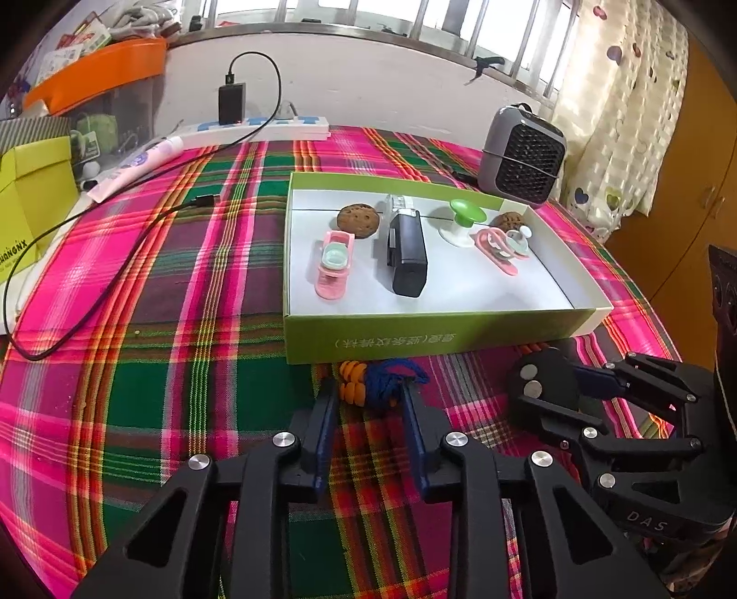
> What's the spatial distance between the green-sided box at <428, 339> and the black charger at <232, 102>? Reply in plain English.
Around 42.3cm, point to point.
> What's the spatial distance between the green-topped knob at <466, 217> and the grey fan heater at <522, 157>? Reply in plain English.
Around 18.0cm, point to point.
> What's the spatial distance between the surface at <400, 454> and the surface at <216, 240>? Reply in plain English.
Around 18.4cm, point to point.
